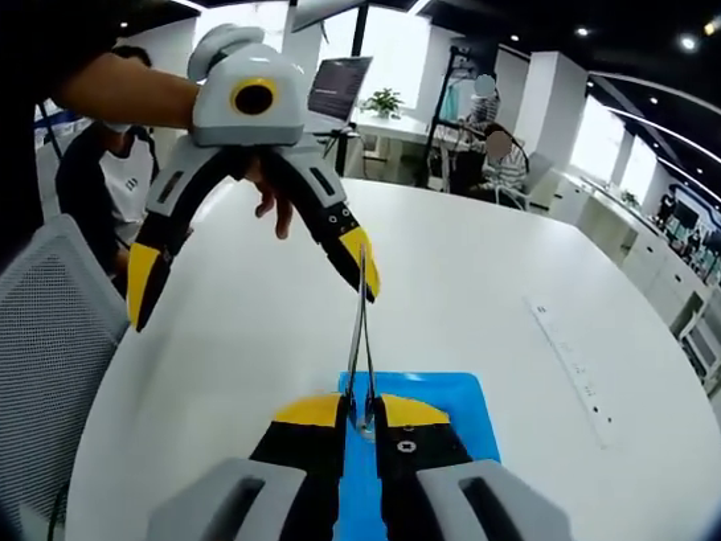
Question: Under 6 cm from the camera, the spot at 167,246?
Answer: No

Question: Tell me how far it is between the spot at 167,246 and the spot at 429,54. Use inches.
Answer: 179.6 in

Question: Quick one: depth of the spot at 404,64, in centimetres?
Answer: 327.9 cm

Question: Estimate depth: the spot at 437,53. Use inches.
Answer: 124.0 in

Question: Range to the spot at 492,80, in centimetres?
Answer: 130.7 cm

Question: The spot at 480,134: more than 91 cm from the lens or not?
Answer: Yes

